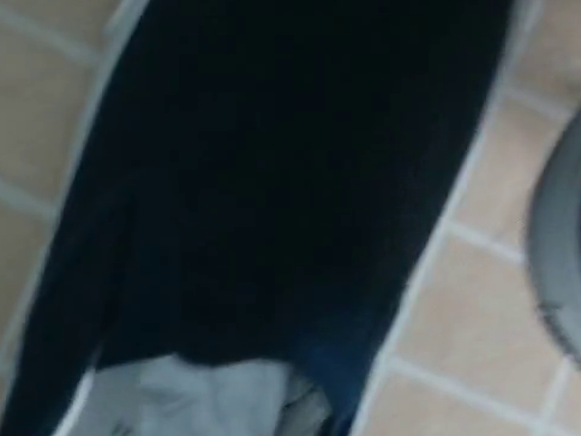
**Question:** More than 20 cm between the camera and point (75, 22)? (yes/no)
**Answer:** Yes

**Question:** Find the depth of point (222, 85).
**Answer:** 26.4 cm

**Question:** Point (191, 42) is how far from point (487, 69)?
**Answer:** 7.8 cm

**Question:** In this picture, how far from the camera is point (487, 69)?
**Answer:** 28.9 cm

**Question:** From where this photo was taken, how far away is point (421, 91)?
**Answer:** 27.7 cm

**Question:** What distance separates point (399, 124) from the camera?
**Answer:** 27.3 cm

